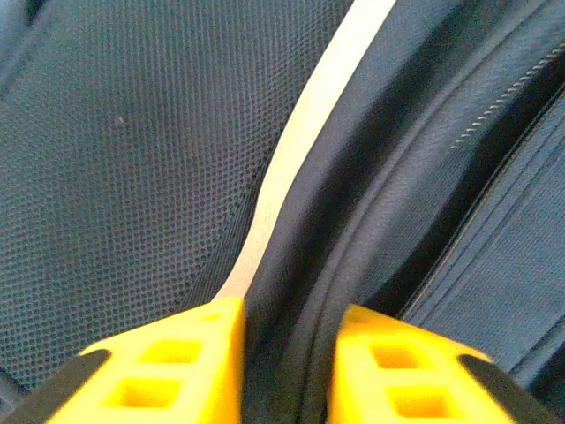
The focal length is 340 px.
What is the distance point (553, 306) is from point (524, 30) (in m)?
0.075

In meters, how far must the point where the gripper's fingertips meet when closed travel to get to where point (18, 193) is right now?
0.091

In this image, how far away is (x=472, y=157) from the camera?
3.46 inches

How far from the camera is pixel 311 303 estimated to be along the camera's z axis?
77 millimetres

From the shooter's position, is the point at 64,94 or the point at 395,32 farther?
the point at 64,94

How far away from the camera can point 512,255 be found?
0.094m

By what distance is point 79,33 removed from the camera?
4.31 inches

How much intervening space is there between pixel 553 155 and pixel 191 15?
0.113 m

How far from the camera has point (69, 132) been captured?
10.9 cm

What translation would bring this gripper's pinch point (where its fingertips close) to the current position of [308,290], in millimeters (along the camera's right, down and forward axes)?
(6, -10, -8)

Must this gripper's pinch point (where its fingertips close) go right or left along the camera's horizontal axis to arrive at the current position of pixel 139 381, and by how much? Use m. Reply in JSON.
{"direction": "left", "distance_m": 0.026}

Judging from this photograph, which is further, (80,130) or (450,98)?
(80,130)

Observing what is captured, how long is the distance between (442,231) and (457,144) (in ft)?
0.085

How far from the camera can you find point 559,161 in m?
0.089

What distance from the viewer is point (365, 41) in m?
0.085

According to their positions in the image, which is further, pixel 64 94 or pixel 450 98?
pixel 64 94

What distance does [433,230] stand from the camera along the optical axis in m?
0.093

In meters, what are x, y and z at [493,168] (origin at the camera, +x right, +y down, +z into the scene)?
(0.057, -0.011, 0.091)

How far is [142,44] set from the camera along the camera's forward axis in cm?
10.8

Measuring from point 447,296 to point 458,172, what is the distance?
3.4cm

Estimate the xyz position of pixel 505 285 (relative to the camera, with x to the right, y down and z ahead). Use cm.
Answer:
(6.3, 2.1, 9.5)

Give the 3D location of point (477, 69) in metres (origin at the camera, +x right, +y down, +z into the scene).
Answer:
(0.042, -0.031, 0.073)

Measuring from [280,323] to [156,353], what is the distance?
0.030 meters
